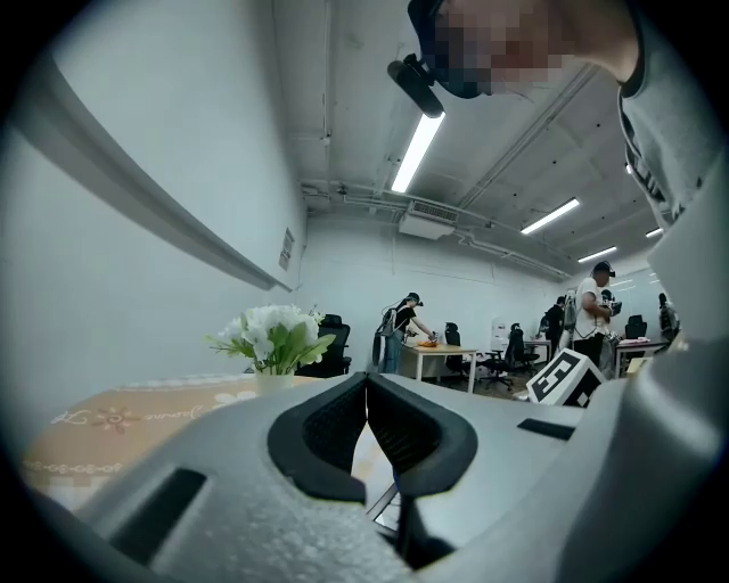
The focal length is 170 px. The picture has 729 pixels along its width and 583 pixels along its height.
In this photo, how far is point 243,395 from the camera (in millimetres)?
433

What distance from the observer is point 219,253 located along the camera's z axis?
1102mm

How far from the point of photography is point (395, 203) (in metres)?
2.828

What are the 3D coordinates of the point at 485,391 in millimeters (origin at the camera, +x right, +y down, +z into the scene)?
(2045, 1739, 2231)

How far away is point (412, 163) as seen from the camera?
1.640m

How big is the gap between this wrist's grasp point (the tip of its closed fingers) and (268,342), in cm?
15.4

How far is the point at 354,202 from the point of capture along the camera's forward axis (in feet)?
9.066

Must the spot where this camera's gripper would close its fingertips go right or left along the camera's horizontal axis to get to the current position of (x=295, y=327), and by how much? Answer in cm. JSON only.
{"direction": "left", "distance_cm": 9.8}

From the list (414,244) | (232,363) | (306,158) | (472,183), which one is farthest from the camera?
(414,244)

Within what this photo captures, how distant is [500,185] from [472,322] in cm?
276.6

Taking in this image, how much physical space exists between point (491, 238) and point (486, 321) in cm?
196.7

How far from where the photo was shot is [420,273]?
3.250m

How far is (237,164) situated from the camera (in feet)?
2.937

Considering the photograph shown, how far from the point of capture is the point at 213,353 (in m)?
1.065

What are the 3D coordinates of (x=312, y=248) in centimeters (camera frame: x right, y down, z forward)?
(-91.8, -70.1, 303.1)

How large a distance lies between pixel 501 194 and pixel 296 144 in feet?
11.902

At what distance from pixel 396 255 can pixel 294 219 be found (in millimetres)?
1939

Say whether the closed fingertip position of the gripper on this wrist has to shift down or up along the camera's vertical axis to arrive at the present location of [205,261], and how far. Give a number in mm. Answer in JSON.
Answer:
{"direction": "up", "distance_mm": 235}

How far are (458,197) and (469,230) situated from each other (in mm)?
734

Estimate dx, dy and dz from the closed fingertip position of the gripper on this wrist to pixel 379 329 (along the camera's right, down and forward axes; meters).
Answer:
(0.242, 0.575, 2.352)

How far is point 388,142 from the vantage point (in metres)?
1.750

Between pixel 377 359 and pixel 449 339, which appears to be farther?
pixel 449 339

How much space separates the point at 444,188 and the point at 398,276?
5.946 feet

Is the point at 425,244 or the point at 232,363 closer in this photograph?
the point at 232,363

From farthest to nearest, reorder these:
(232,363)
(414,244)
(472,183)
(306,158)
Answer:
(414,244) > (472,183) > (306,158) > (232,363)

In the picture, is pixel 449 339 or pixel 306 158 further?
pixel 449 339

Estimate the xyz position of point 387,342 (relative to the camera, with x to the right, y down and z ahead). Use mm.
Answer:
(353, 781, 2335)
